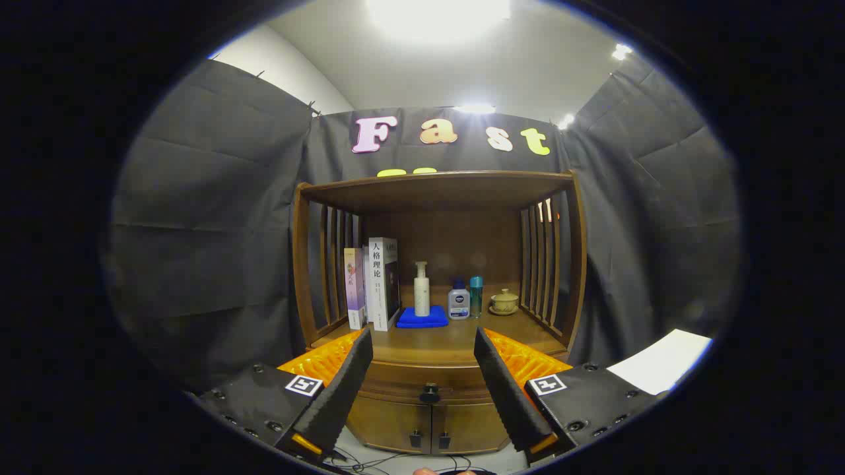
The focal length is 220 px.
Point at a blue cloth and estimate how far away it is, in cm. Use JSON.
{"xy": [409, 320], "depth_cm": 52.8}
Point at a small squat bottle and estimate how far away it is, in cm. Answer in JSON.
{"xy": [459, 295], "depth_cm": 57.6}
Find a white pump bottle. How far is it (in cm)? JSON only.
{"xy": [420, 282], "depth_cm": 59.4}
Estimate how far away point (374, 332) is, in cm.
48.7
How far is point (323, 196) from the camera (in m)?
0.434
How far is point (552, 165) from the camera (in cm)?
127.2
